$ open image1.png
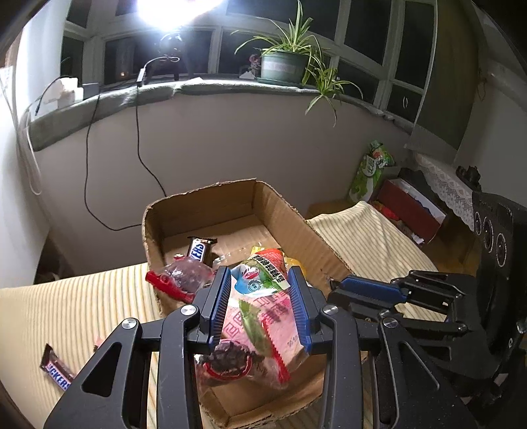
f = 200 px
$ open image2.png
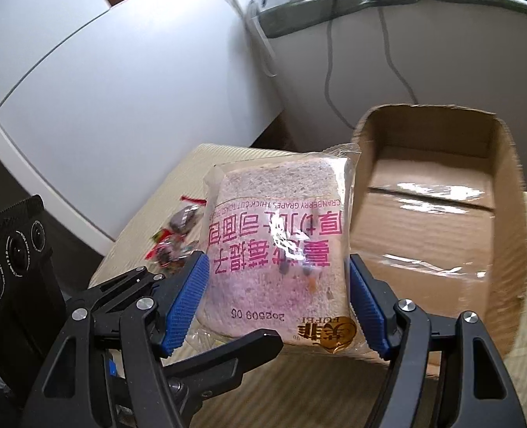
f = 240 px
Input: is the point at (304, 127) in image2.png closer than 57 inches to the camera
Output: yes
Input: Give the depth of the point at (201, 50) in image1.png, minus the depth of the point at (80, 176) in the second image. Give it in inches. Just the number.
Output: 18
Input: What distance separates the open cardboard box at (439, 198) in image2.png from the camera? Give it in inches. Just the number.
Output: 8
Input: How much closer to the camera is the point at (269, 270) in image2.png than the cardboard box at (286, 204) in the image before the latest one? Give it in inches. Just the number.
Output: 6
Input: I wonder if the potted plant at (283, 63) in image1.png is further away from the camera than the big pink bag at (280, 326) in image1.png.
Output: yes
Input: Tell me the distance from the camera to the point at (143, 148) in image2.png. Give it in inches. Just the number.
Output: 18
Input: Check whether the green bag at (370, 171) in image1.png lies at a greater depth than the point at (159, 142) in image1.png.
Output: yes
